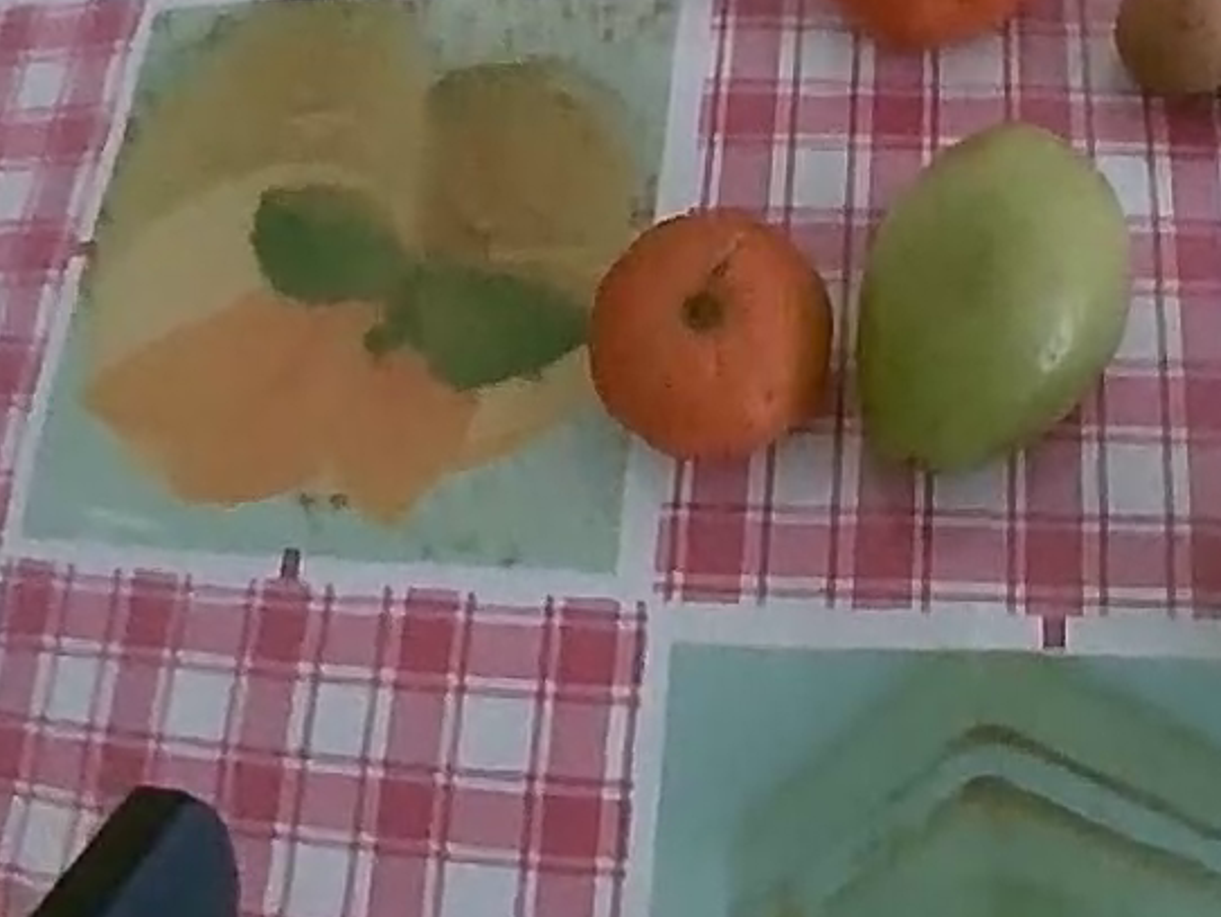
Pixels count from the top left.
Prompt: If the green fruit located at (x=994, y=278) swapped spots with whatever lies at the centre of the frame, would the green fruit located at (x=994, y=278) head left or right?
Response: left

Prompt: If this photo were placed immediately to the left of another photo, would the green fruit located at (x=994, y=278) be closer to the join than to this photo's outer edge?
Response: yes

